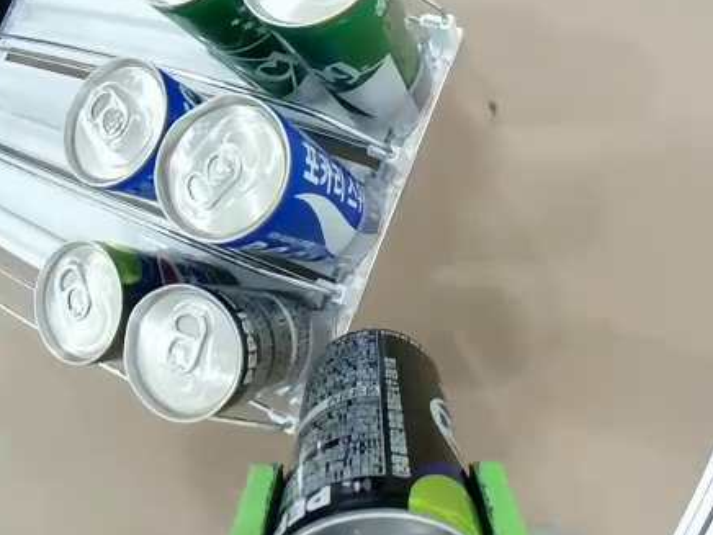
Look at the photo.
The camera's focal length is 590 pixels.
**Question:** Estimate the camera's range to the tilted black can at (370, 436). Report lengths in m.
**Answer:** It's roughly 0.130 m from the lens.

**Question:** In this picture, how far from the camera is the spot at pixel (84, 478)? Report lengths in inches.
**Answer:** Close to 14.6 in.

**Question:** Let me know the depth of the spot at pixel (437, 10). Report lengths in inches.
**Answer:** Maybe 12.8 in.

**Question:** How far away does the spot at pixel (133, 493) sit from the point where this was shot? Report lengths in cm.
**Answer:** About 36.0 cm from the camera.

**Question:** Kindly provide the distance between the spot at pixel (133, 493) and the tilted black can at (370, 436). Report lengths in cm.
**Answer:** Around 30.0 cm, point to point.

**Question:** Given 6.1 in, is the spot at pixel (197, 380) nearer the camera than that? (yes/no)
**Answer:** no

